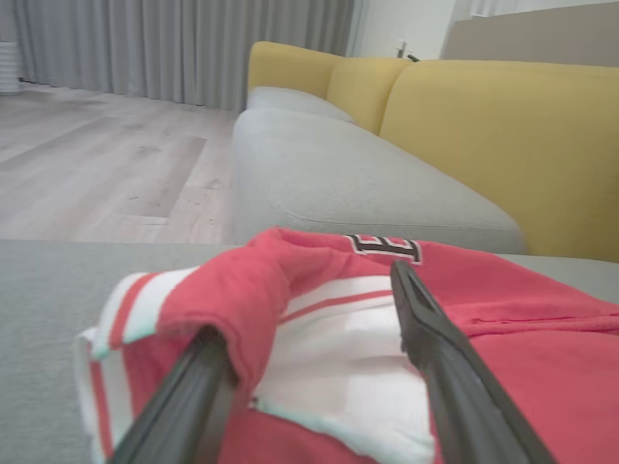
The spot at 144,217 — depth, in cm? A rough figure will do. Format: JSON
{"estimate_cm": 110}
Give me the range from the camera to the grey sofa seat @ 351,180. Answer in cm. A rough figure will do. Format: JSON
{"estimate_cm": 62}
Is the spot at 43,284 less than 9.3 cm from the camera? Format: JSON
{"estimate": false}
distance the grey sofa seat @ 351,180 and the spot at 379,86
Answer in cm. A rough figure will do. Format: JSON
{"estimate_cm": 116}
